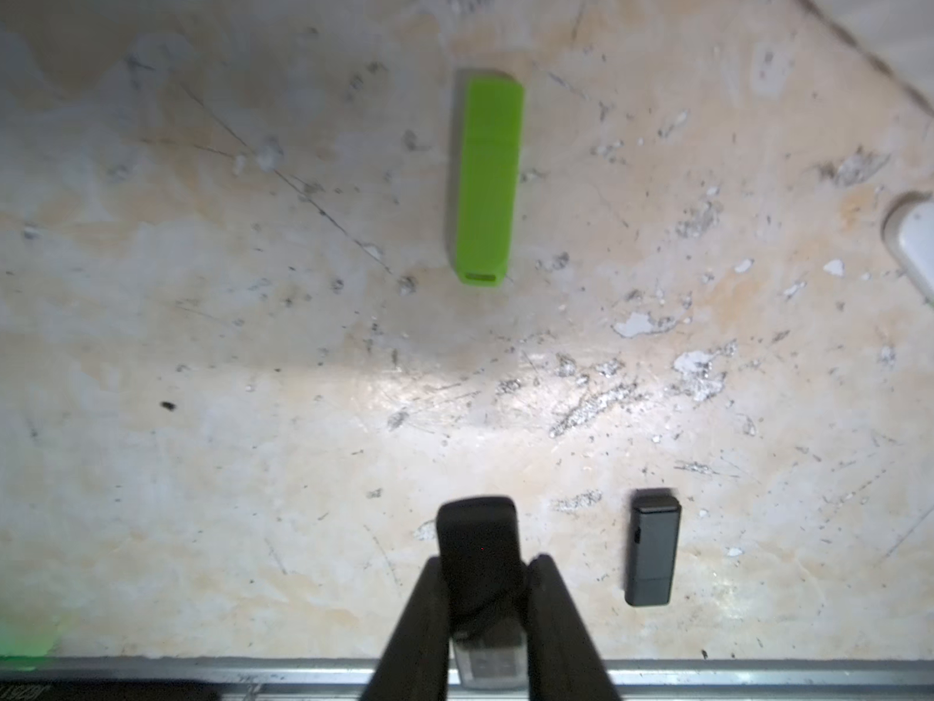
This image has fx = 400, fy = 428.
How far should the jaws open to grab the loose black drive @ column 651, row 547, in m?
0.021m
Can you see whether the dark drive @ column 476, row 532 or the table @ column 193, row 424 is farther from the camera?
the table
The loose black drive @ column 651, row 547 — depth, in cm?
17.2cm
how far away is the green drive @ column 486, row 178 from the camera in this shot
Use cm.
12.5cm
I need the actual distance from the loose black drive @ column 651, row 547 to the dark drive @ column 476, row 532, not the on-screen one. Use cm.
12.0cm
